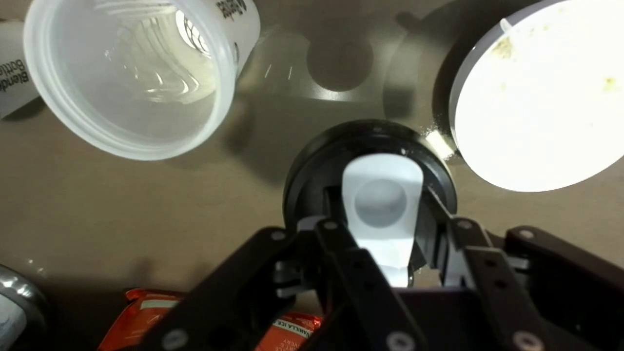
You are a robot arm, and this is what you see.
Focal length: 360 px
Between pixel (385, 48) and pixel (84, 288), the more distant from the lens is pixel (84, 288).
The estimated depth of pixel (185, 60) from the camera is 12.6 inches.
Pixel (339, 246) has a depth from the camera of 4.5 inches.
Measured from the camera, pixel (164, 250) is 18.6 inches away.
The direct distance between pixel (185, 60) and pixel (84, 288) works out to 15.3 inches.
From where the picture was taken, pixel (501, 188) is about 16.4 inches away.
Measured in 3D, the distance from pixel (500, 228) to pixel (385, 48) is 10.7 inches.
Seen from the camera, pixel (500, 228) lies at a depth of 17.6 inches.
